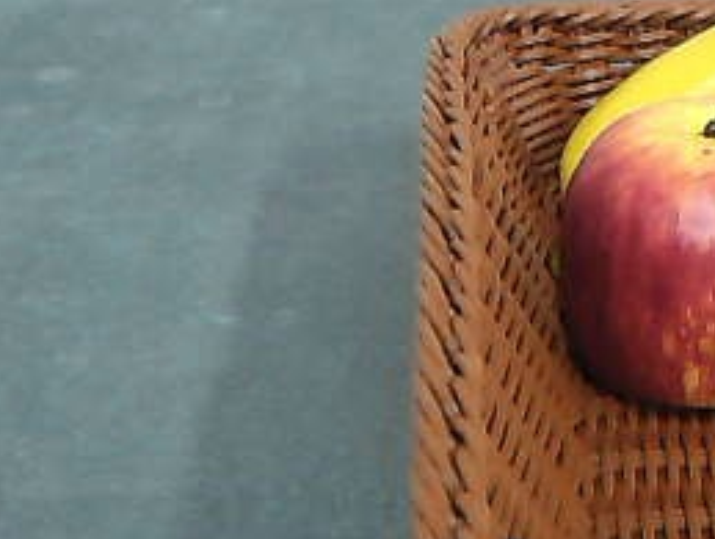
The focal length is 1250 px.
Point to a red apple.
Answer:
(702, 255)

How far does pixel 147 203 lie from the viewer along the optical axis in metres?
0.444

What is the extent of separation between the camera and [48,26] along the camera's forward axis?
593mm

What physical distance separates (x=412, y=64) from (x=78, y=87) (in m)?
0.138

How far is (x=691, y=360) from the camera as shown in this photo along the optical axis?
285 millimetres

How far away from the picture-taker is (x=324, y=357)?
35.8cm

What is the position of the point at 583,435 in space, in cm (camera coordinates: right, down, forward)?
(5.5, 4.1, 30.2)

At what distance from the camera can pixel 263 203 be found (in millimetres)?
439

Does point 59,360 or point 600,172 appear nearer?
point 600,172

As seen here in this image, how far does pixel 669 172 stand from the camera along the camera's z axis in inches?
10.96

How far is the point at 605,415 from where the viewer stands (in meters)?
0.309

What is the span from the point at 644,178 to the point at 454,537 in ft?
0.362

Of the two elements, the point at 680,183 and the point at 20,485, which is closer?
the point at 680,183

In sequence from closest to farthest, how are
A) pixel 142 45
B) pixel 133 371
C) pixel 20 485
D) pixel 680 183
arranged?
1. pixel 680 183
2. pixel 20 485
3. pixel 133 371
4. pixel 142 45

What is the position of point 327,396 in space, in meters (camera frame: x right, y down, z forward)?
(-0.008, 0.035, 0.343)

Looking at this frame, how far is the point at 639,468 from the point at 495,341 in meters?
0.058

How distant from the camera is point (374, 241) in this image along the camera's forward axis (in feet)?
1.349

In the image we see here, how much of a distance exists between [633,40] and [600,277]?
0.470 feet
